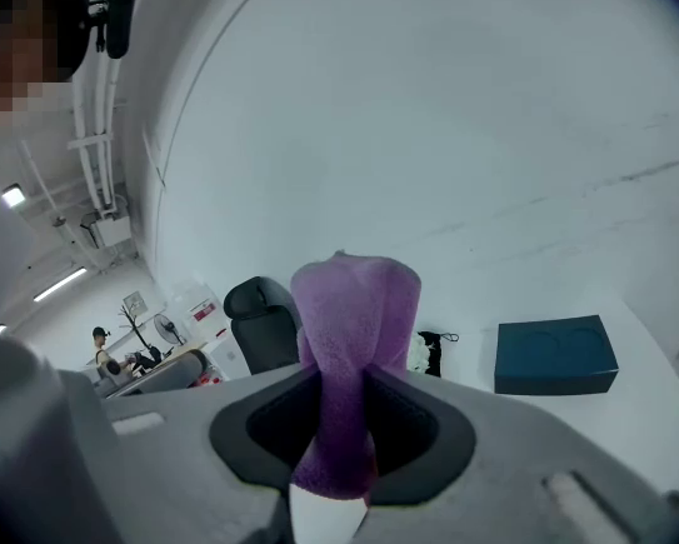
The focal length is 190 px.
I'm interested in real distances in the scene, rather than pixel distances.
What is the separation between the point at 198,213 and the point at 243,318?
2.320ft

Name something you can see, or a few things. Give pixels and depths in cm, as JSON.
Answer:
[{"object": "cloth", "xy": [349, 332], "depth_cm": 10.1}]

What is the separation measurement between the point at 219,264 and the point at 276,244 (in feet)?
2.112

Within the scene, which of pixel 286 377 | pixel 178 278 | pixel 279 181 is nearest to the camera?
pixel 286 377

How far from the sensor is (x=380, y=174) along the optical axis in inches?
16.46

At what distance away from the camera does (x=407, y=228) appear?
44.3 cm

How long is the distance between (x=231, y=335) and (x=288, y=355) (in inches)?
37.29

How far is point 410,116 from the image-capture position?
0.326 m

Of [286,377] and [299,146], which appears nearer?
[286,377]

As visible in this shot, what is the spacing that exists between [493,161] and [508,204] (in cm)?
9.4

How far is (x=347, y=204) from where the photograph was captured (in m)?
0.499

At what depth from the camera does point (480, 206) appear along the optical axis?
33.3 centimetres

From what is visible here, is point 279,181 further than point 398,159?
Yes

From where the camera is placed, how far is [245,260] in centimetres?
89.7

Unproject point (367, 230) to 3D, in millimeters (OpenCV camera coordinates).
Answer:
(74, -113, 502)

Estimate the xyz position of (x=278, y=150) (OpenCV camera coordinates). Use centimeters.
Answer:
(-19.9, -38.8, 53.2)

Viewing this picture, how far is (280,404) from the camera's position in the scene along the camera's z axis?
6.4 centimetres

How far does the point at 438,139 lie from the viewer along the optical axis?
0.320 metres
